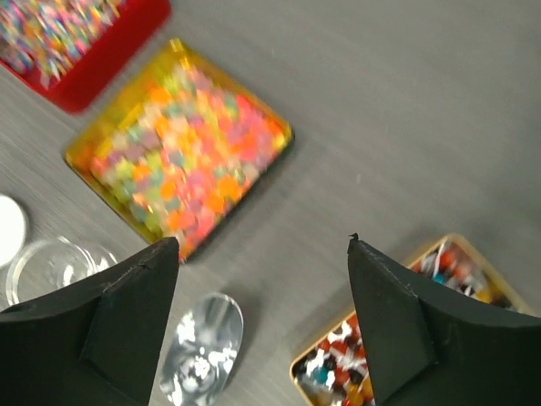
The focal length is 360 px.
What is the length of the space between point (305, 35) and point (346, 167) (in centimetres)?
16.5

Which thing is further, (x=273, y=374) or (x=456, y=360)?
(x=273, y=374)

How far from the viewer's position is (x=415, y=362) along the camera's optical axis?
0.083 m

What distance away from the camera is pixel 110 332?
8.7 centimetres

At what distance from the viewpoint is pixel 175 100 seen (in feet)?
1.296

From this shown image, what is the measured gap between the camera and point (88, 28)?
41.7 cm

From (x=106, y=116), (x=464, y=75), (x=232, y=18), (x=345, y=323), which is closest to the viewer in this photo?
(x=345, y=323)

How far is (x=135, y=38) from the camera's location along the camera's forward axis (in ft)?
1.329

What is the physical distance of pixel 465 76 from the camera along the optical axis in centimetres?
38.7

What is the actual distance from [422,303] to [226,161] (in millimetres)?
311

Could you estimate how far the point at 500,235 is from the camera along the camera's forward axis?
35.4 centimetres

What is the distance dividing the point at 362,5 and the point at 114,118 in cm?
30.9

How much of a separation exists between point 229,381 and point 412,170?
282 millimetres

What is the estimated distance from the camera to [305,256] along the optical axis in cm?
36.3

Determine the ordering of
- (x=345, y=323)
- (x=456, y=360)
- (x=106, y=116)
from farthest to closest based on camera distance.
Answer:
1. (x=106, y=116)
2. (x=345, y=323)
3. (x=456, y=360)

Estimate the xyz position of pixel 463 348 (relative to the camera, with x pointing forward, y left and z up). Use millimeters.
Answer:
(65, -35, -27)

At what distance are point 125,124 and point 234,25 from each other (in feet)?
0.563

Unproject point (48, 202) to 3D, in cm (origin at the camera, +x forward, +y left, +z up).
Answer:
(39.4, 24.8, 0.1)

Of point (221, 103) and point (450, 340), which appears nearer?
point (450, 340)

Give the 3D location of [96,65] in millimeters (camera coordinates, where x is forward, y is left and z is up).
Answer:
(386, 189, 150)

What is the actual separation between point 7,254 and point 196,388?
253 millimetres

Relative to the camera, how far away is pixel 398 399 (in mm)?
97
